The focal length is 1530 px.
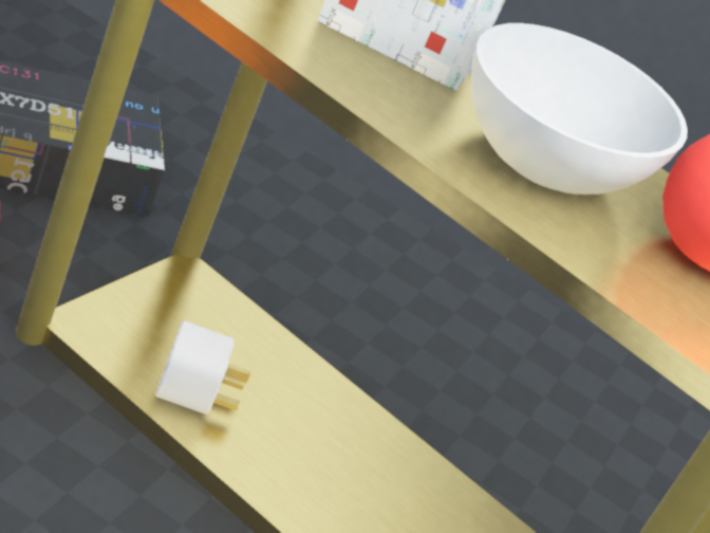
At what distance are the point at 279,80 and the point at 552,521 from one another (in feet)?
1.35

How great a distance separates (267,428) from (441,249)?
33.7 centimetres

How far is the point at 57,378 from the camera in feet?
3.35

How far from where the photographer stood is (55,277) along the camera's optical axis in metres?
1.00

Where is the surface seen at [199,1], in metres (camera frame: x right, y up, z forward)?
(-0.089, 0.151, 0.868)

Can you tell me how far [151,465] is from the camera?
0.99 m

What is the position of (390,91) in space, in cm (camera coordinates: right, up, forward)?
(2.0, 9.9, 86.3)

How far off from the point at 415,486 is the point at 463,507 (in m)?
0.04

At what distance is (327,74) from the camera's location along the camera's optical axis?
33.54 inches

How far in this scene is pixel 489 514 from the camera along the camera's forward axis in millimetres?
1044

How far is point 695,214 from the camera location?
0.80 meters

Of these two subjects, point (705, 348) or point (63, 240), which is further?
point (63, 240)

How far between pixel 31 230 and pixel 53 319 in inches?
4.69

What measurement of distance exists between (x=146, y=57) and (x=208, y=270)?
32.1 centimetres

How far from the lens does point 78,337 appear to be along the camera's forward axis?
1.03 metres

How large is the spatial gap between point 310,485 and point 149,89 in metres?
0.48

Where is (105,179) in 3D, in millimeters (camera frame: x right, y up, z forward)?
(-192, 67, 1168)

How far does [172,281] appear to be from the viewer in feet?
3.67

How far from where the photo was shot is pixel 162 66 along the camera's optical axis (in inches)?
54.58
